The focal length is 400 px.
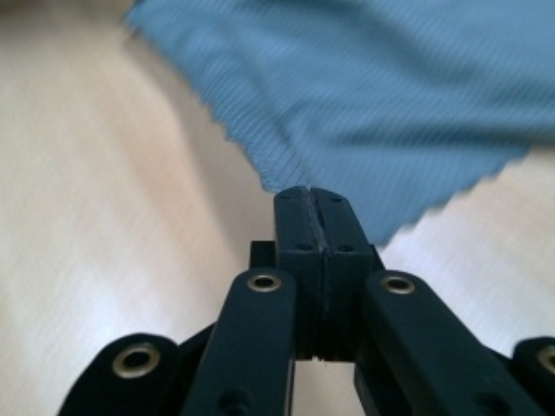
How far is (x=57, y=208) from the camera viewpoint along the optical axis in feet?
0.531

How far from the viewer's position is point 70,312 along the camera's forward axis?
0.137 meters

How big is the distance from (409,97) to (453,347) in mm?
142

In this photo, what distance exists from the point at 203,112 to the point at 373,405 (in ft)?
0.491

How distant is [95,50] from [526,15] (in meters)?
0.229

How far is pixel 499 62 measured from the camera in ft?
0.581

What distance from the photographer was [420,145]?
0.534 ft

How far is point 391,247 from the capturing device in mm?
140

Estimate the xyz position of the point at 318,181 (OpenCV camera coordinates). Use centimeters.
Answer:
(1.6, -1.0, 15.4)

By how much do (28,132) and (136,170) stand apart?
0.064 metres

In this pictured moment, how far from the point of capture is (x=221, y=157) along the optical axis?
168mm

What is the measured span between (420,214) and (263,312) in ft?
0.327

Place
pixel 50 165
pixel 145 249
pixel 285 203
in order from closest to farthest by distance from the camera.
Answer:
1. pixel 285 203
2. pixel 145 249
3. pixel 50 165

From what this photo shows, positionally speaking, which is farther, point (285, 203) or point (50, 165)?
point (50, 165)

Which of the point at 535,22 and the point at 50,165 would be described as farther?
the point at 535,22

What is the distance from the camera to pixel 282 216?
91 mm

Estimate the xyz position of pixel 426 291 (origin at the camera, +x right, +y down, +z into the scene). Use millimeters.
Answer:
(26, 15, 70)

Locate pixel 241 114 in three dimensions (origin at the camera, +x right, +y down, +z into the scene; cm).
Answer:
(-1.6, -4.2, 17.8)

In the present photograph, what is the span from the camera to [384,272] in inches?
2.98

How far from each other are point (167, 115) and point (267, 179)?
0.063m

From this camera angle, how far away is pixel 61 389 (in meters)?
0.124

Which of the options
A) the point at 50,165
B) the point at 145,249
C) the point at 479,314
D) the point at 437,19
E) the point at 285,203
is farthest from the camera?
the point at 437,19

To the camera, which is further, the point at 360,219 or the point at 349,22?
the point at 349,22
